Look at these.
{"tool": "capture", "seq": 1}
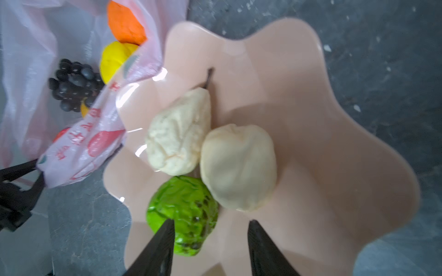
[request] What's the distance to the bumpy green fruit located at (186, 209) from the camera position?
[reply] 0.128 meters.
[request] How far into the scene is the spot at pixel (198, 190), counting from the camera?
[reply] 0.139 meters.
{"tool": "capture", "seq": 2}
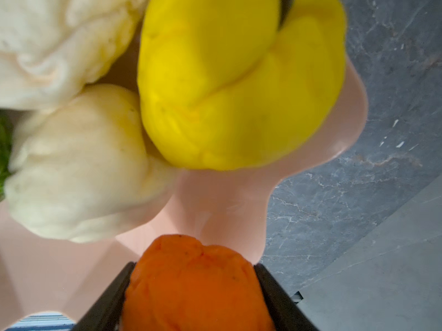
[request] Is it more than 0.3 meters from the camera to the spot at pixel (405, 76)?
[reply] No.
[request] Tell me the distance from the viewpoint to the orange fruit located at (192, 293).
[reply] 0.062 meters.
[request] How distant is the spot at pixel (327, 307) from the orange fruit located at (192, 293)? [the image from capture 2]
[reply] 0.526 meters.
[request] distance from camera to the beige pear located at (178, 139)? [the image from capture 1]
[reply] 0.141 meters.
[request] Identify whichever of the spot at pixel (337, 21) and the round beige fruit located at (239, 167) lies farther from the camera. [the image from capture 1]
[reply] The spot at pixel (337, 21).
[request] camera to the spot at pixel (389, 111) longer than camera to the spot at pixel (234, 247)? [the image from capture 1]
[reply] No.
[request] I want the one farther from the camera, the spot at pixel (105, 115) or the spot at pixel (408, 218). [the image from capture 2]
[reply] The spot at pixel (408, 218).
